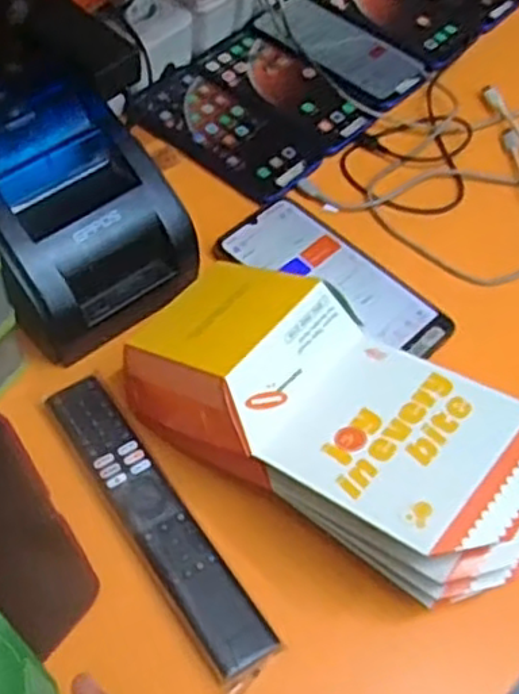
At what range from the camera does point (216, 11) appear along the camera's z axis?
66.7cm

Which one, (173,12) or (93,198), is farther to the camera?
(173,12)

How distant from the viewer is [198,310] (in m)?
0.465

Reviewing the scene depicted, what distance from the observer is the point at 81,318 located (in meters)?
0.495

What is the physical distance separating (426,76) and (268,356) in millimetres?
360

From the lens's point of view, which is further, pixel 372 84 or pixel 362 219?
pixel 372 84

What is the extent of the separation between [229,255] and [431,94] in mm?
236

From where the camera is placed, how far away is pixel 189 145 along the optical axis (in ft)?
2.047

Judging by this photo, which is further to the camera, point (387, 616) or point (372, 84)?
point (372, 84)

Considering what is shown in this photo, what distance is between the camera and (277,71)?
2.211 ft

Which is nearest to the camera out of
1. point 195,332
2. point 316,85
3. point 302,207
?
point 195,332

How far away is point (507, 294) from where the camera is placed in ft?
1.947

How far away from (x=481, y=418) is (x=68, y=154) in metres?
0.297

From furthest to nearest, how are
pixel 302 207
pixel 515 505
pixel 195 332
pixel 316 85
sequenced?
pixel 316 85 → pixel 302 207 → pixel 195 332 → pixel 515 505

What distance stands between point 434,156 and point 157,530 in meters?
0.371

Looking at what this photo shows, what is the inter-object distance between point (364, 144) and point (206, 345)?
279 mm

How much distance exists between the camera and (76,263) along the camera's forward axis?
0.489 meters

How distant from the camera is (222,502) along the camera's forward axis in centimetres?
47.8

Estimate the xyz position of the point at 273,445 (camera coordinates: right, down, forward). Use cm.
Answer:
(0.7, 5.3, 42.3)

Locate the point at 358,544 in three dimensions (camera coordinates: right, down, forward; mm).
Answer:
(53, 106, 425)

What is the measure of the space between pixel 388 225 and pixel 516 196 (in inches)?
4.09

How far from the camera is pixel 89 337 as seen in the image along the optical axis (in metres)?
0.504

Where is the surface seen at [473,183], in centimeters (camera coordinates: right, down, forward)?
(16.3, -12.5, 62.8)
